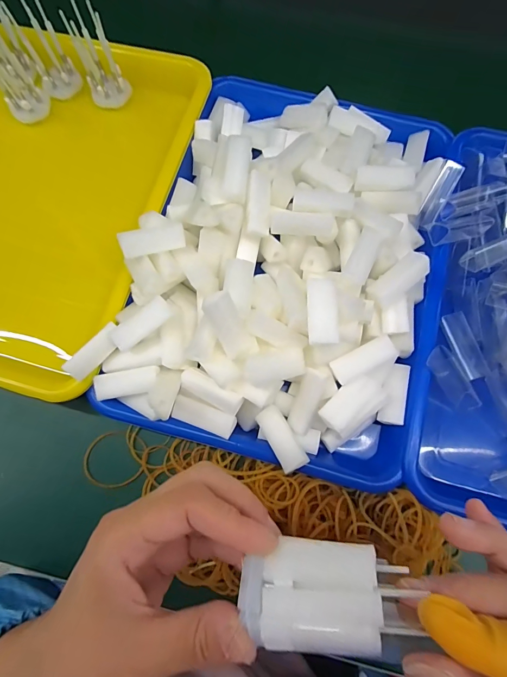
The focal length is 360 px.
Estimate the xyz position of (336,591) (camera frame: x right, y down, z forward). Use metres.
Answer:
(0.033, 0.100, 0.140)

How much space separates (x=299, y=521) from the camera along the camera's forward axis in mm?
240

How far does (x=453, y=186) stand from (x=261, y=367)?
0.226 meters

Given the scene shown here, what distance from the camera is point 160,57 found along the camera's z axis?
388 mm

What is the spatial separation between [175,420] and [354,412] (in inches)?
5.00

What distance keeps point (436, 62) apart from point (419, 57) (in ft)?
0.103

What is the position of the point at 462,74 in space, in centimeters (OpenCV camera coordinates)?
(33.9, -42.7, 57.7)

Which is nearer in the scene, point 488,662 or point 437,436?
point 488,662

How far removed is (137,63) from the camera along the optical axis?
0.383 meters

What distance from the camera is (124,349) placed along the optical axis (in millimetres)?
254

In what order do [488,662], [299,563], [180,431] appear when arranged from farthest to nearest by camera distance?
1. [180,431]
2. [299,563]
3. [488,662]

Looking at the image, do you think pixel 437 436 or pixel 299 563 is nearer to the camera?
pixel 299 563

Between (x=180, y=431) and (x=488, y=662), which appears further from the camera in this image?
(x=180, y=431)

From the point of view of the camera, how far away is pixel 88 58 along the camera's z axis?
0.320 metres

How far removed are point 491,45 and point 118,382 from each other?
0.722 m

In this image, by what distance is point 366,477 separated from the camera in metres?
0.257

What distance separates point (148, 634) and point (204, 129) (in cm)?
35.3

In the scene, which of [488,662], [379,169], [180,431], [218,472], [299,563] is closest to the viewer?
[488,662]

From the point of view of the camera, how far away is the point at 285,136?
0.312m

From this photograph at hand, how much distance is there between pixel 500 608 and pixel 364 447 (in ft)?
0.476

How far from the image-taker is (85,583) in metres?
0.159

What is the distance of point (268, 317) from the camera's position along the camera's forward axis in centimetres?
24.8

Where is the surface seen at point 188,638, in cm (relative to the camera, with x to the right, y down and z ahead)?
(-2.6, 12.2, 14.5)
